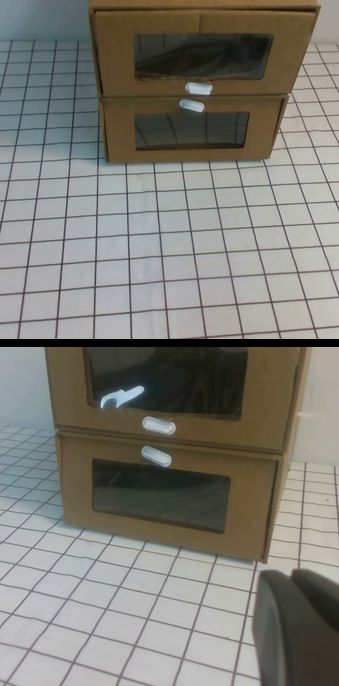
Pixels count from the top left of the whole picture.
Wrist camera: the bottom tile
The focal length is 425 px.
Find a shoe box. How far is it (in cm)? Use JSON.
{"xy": [270, 390], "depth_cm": 41.8}
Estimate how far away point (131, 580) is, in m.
0.51
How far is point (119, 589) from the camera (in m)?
0.50
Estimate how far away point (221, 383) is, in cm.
44.2
